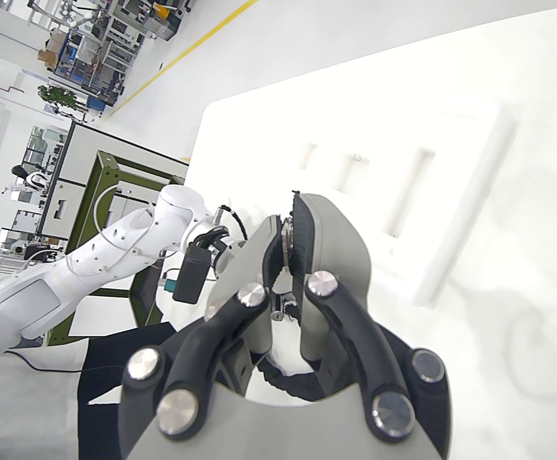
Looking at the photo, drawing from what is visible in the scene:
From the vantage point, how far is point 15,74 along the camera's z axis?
16.173 ft

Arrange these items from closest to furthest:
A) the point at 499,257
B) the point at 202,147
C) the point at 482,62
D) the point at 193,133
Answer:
the point at 499,257 → the point at 482,62 → the point at 202,147 → the point at 193,133

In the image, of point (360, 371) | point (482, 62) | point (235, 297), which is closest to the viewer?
point (360, 371)

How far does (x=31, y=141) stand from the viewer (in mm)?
4960

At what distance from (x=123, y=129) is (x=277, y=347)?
5.44m

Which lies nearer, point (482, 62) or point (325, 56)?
point (482, 62)

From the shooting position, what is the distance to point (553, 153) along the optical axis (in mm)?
220

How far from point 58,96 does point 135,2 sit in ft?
8.60

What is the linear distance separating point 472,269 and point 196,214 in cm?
38.1

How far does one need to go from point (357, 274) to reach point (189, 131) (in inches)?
110.51

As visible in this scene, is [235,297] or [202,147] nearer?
[235,297]

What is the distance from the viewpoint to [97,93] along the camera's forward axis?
5.40m

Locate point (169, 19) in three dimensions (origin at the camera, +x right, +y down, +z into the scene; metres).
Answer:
(-1.533, -2.915, 3.809)

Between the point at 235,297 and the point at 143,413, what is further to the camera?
the point at 235,297

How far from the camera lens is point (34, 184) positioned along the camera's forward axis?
15.182 ft

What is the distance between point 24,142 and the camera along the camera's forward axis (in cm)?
495.4

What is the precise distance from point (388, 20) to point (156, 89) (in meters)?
3.58

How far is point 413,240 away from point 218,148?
55.6 cm

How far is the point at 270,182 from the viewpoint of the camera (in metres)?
0.48

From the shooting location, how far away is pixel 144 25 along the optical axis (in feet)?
13.24

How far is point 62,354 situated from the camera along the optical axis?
75.8 centimetres

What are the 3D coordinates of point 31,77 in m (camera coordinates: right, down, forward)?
(-4.535, -2.773, 5.084)

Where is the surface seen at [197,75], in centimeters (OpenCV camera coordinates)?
(-82.3, -153.6, 280.8)
